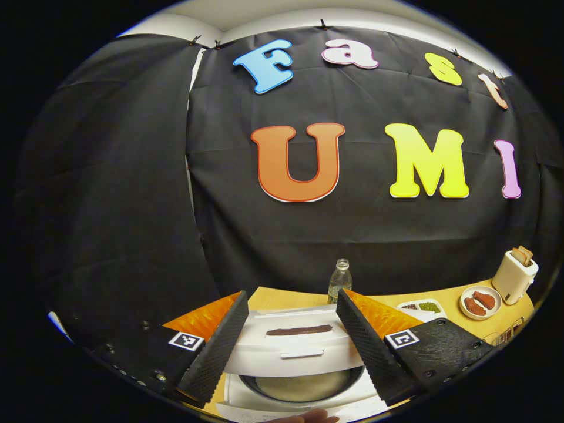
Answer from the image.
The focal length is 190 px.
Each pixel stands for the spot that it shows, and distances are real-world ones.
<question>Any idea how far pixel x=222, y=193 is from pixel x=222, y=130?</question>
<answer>11.0 inches</answer>
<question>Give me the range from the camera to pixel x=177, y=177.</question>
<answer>23.5 inches</answer>
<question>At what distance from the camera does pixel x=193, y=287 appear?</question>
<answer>25.3 inches</answer>
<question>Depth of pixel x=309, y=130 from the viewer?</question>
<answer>23.1 inches</answer>
